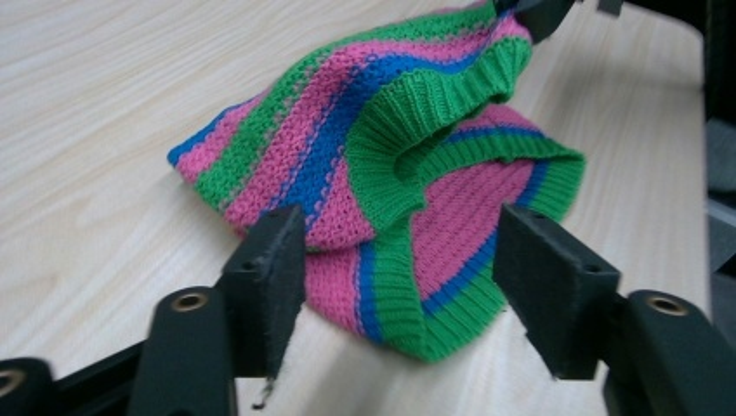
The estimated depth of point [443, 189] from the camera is 18.8 cm.
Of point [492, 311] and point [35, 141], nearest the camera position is point [492, 311].
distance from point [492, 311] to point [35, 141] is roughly 22.2 cm
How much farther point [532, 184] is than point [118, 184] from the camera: 2.9 cm.
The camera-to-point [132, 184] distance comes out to 17.0 cm.
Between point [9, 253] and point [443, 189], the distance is 18.3 cm.
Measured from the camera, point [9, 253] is 14.4 cm away.
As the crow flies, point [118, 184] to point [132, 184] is 0.6 cm.
